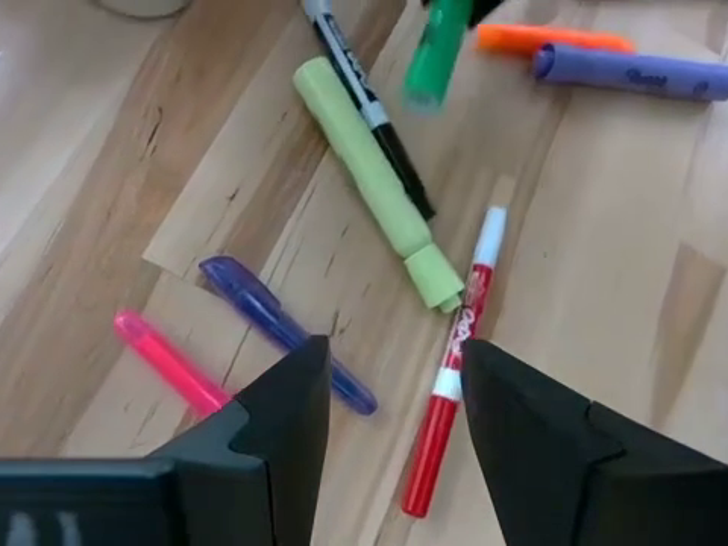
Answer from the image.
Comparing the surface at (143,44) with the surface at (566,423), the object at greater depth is the surface at (143,44).
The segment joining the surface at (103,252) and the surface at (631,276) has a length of 242 millimetres.
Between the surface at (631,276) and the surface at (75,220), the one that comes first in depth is the surface at (75,220).
